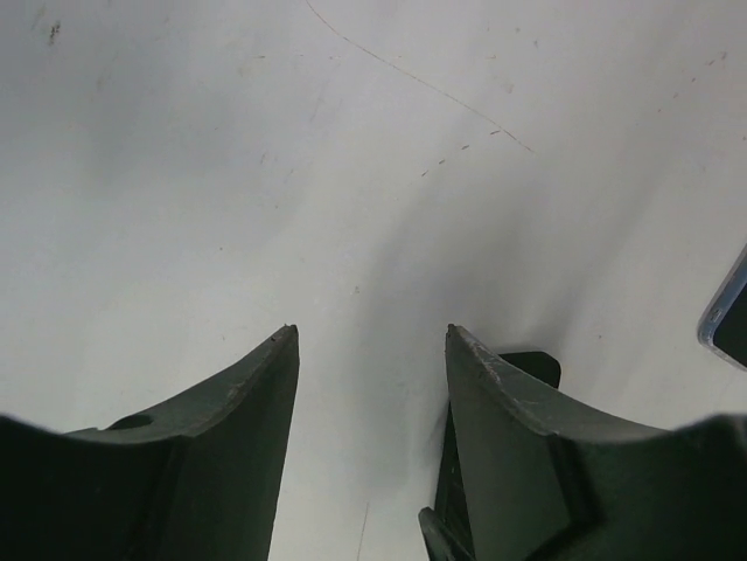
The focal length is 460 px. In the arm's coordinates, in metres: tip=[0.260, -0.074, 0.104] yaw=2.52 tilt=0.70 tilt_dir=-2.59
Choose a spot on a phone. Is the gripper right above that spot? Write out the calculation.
Phone: pixel (721, 332)
Going straight down, the gripper lands at: (312, 270)
Offset right in the picture ≈ 0.308 m
Offset up in the picture ≈ -0.072 m
Picture right, in the arm's axes = (cos(yaw), sin(yaw)) = (cos(2.52), sin(2.52)) = (-0.813, 0.582)
Picture up, in the arm's axes = (-sin(yaw), cos(yaw)) = (-0.582, -0.813)
Move = offset right × picture right + offset up × picture up = 0.308 × (-0.813, 0.582) + (-0.072) × (-0.582, -0.813) = (-0.208, 0.238) m
New position = tip + move = (0.260, -0.074) + (-0.208, 0.238) = (0.052, 0.164) m
Distance to move = √((-0.208)² + 0.238²) = 0.316 m
Lined up (within 0.02 m)? 0.316 ≥ 0.02, so no
